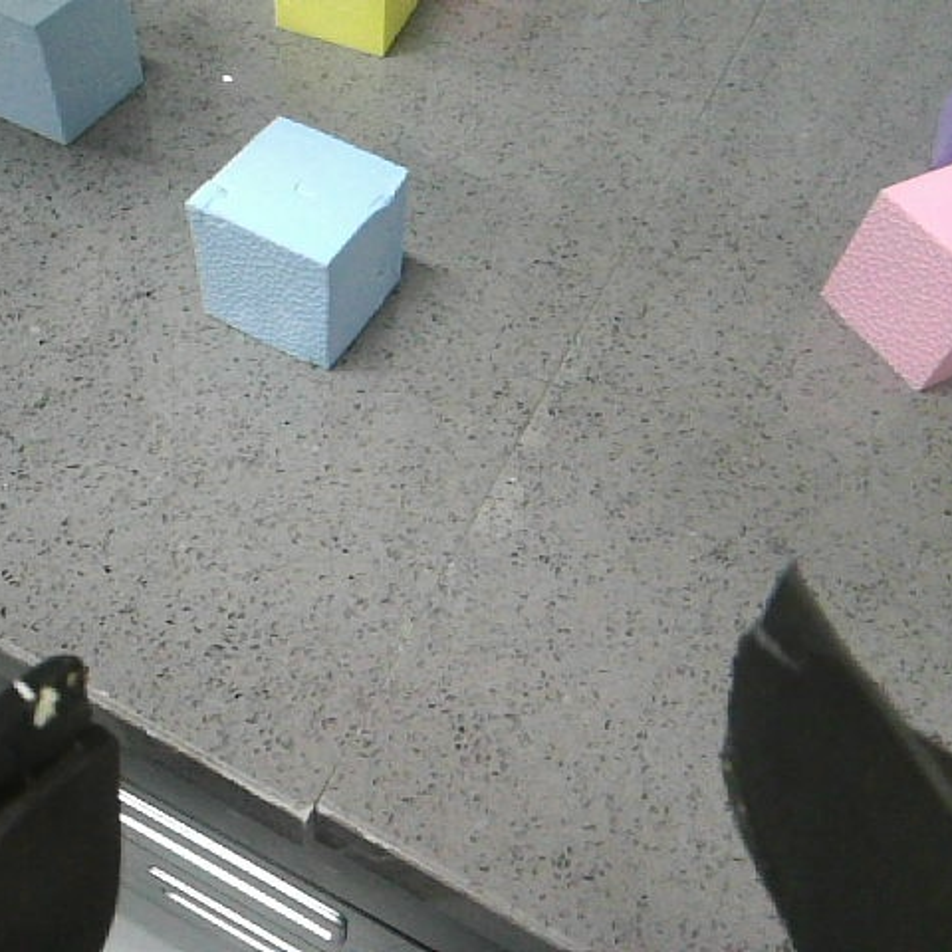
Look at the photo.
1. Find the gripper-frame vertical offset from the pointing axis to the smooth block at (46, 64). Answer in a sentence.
The up/down offset of the smooth block at (46, 64) from the tool axis, in the gripper's frame, is 3.1 inches up.
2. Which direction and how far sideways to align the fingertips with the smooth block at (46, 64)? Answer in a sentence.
Compared with the fingertips, the smooth block at (46, 64) sits off to the side by 6.1 inches left.
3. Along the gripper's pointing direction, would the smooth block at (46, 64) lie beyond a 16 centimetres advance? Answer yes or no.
yes
